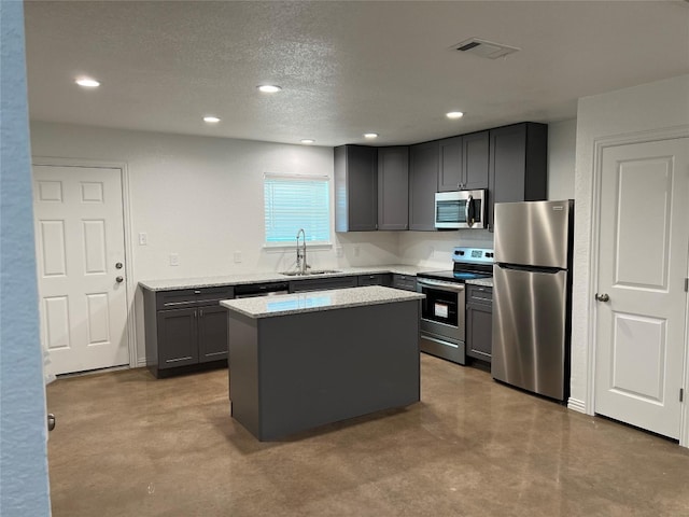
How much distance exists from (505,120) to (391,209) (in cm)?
199

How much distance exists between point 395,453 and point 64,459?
2.10m

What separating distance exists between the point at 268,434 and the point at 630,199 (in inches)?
117

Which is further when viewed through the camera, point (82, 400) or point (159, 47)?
point (82, 400)

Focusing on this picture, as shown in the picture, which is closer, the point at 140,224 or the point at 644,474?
the point at 644,474

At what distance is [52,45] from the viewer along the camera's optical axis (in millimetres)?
2557

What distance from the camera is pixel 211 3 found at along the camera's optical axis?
2100 mm

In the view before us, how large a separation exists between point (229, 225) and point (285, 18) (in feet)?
11.7

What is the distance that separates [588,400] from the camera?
3834 mm

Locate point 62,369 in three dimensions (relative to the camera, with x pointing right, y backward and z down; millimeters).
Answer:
(-2676, -4762, 1059)

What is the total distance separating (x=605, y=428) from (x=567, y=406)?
0.41m

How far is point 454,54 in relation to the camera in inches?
109

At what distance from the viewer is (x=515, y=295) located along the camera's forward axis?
14.2 feet

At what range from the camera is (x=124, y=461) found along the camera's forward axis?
314 centimetres

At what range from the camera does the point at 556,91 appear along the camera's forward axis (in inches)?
141

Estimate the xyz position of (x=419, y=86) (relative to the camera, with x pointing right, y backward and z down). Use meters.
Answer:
(0.51, -3.43, -1.18)

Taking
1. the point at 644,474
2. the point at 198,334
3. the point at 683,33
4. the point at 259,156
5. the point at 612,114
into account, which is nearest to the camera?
the point at 683,33

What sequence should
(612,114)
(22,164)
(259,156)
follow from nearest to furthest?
(22,164), (612,114), (259,156)

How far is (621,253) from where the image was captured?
3590 mm

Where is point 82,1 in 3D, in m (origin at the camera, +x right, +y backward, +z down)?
(-1.08, -2.07, -1.06)

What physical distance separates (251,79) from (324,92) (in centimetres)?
57

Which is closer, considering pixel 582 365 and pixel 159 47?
pixel 159 47

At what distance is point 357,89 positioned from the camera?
3.48 m
